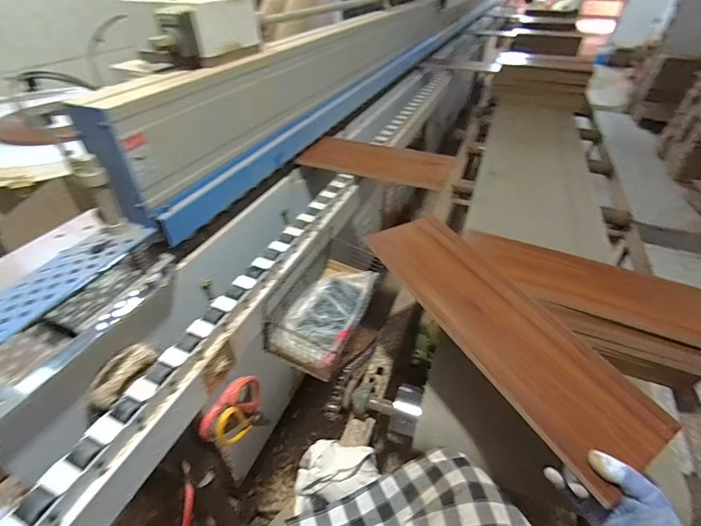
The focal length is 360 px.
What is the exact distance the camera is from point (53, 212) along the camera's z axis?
3.166ft

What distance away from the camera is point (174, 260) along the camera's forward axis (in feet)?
1.95

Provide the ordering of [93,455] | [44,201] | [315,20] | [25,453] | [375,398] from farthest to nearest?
[315,20]
[44,201]
[375,398]
[25,453]
[93,455]

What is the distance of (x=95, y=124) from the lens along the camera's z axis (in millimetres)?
449

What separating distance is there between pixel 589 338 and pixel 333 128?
32.22 inches

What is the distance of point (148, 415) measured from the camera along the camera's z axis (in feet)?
1.36

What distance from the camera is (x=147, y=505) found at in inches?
43.62

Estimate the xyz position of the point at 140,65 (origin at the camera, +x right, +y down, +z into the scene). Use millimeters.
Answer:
(-403, -379, 695)

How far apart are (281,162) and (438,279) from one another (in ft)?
1.49

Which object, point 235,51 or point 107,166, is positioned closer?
point 107,166

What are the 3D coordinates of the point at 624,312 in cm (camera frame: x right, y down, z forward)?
(51.9, 9.4, 68.7)

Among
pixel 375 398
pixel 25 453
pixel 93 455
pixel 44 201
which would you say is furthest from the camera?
pixel 44 201

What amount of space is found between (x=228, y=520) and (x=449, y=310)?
2.245 feet

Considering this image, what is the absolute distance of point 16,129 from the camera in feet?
3.40

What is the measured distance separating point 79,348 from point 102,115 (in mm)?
293

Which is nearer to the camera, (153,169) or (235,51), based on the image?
(153,169)

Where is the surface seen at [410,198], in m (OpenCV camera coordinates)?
(0.365, -0.389, 2.193)

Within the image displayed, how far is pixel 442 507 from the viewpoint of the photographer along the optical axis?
510 mm

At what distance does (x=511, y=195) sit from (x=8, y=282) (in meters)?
1.31

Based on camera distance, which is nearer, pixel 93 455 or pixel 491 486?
pixel 93 455

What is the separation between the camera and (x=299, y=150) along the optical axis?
890 mm

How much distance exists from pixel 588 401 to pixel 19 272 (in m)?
0.84

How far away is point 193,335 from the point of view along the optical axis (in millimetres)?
480
